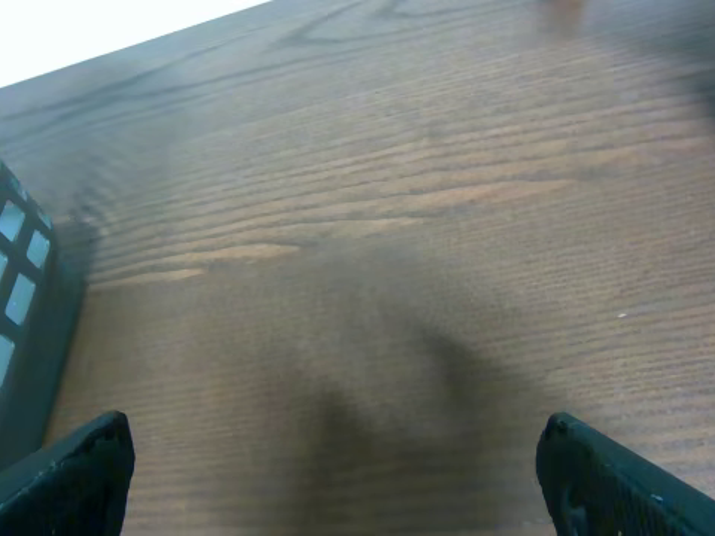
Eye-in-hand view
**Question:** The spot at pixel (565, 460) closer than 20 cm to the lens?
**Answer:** yes

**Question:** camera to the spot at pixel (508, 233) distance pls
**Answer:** approximately 26.1 cm

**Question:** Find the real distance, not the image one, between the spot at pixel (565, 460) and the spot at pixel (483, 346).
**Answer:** approximately 14.1 cm

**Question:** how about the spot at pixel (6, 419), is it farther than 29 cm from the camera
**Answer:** no

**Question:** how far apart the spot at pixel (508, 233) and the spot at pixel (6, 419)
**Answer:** approximately 26.2 cm

